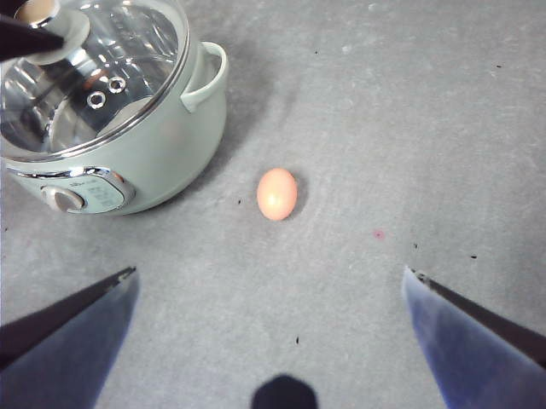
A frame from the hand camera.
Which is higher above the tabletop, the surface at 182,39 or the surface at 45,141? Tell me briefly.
Of the surface at 182,39 and the surface at 45,141, the surface at 182,39 is higher.
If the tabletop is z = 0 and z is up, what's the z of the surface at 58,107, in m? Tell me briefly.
Relative to the tabletop, the height of the surface at 58,107 is 0.085 m.
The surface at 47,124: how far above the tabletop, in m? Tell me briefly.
The surface at 47,124 is 0.085 m above the tabletop.
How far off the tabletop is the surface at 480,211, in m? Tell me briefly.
Relative to the tabletop, the height of the surface at 480,211 is 0.000 m.
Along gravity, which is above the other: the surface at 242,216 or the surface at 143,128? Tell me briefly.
Of the surface at 242,216 and the surface at 143,128, the surface at 143,128 is higher.
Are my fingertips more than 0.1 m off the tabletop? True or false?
True.
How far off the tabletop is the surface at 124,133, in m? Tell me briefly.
Measured up from the tabletop, the surface at 124,133 is at 0.130 m.
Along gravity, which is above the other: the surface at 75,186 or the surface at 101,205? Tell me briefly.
The one that's higher is the surface at 75,186.
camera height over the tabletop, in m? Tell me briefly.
The camera is 0.377 m above the tabletop.
